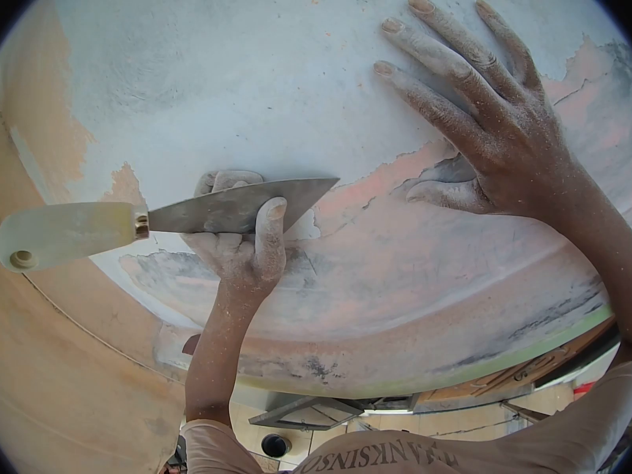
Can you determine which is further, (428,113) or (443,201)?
(443,201)

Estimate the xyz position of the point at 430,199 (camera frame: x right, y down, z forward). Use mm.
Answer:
(75, -25, 145)

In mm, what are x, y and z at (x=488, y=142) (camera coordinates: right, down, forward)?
(90, -51, 96)

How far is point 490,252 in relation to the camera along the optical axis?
0.192 m

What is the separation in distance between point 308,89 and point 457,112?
0.084 metres

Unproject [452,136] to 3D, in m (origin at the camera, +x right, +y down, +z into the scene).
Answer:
(0.072, -0.054, 0.106)

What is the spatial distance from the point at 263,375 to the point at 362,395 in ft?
0.613

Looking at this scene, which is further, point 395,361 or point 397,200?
point 395,361

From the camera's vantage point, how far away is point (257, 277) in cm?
17.5

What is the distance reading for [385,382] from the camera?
0.911 ft

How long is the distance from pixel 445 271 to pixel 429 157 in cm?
13.2

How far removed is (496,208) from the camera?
0.412 feet

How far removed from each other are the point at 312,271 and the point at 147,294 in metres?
0.411

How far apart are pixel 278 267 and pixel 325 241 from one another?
5.7cm

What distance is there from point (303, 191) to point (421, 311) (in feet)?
0.753

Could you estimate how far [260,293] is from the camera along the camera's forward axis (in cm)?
19.8

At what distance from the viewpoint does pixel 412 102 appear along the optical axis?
0.343 ft

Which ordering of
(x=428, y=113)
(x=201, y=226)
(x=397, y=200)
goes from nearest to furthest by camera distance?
1. (x=428, y=113)
2. (x=201, y=226)
3. (x=397, y=200)

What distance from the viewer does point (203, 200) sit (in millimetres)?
112

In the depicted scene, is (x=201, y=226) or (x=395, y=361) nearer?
(x=201, y=226)

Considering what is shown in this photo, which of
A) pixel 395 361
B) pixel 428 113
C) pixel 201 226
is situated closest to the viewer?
pixel 428 113

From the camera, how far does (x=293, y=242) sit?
22.1 cm

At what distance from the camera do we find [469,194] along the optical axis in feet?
0.439
